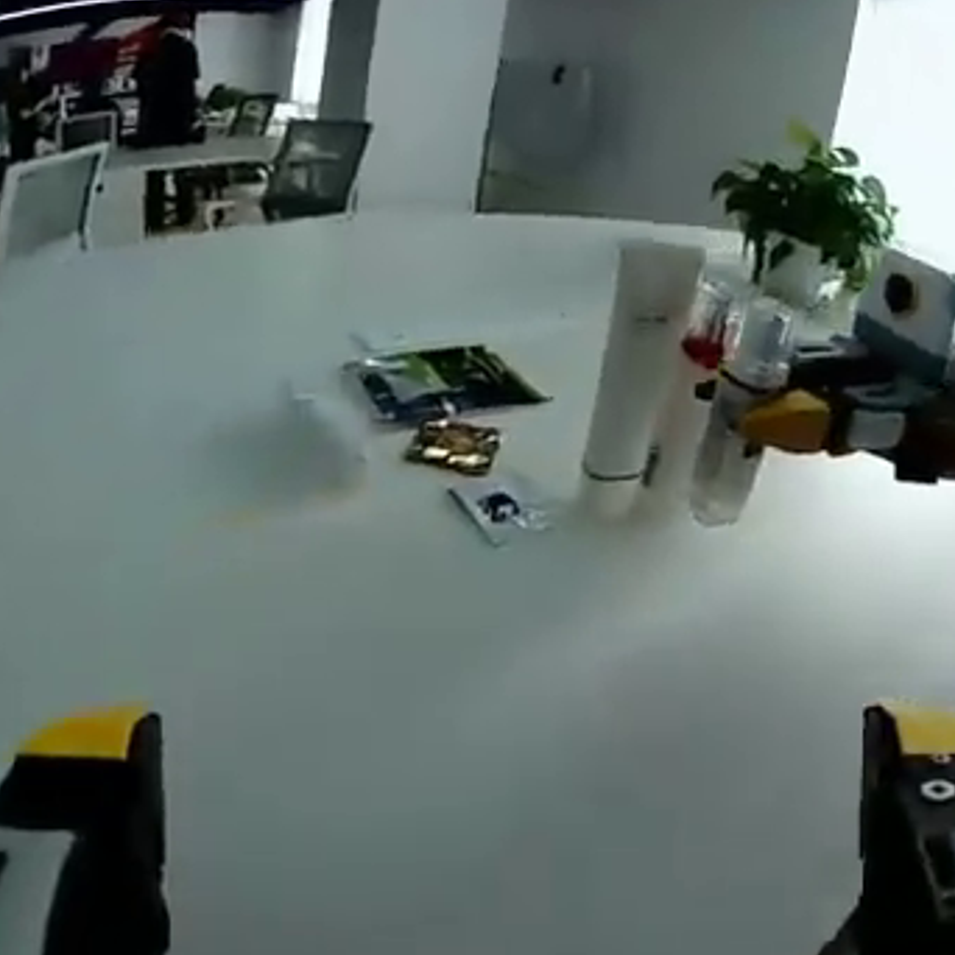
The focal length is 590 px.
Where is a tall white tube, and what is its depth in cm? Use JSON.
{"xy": [657, 275], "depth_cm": 31.3}
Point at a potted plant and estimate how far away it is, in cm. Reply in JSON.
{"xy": [819, 219], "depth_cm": 92.3}
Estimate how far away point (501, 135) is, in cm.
350.9
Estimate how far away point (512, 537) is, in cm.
36.6
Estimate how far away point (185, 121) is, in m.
3.025
